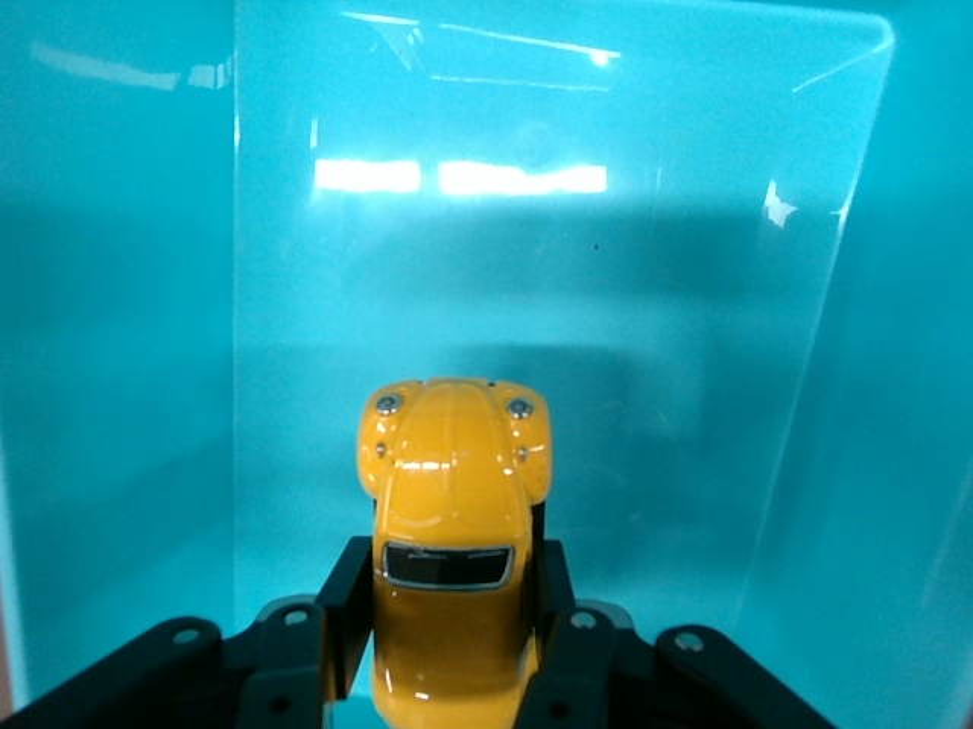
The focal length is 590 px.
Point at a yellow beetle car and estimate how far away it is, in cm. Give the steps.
Position in the image: (453, 451)
Edge pixels: (373, 553), (531, 553)
Apparent size = 531 - 373 = 158 px
Physical size ≈ 3.6 cm
Depth = focal length * physical size / apparent size = 590 * 3.6 / 158 = 13.4 cm
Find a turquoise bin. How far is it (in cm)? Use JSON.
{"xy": [680, 219], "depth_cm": 20.6}
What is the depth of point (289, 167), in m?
0.218
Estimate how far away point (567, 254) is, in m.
0.213
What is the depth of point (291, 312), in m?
0.230
